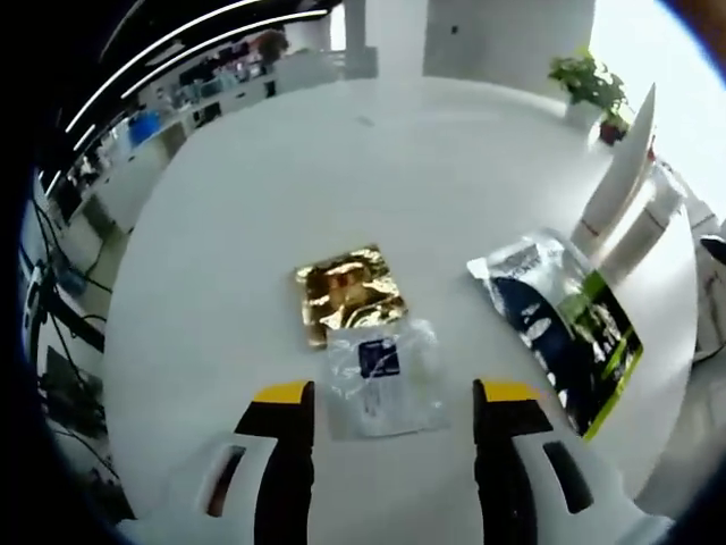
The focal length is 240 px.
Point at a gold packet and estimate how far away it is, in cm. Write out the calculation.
Pixel: (348, 288)
Edge pixels: (302, 310), (392, 278)
Span in the image = sqrt((392 - 302)^2 + (310 - 278)^2) = 96 px
Real span: about 6.3 cm
Distance from the camera = focal length * real span / span in the image = 240 * 6.3 / 96 = 15.8 cm
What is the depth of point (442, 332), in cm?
13.9
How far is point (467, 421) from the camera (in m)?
0.11
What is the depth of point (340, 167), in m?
0.25
